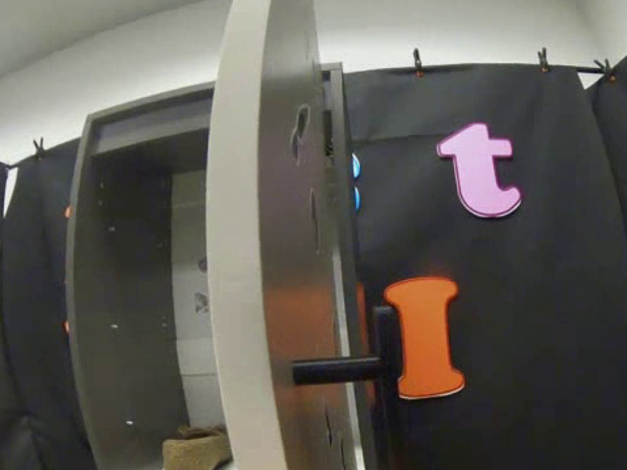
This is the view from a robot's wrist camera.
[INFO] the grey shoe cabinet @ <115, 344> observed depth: 22.4 in
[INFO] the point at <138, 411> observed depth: 22.6 in
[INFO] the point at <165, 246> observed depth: 30.9 in
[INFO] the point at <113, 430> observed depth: 19.6 in
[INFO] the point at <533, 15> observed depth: 52.5 in
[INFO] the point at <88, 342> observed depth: 20.1 in
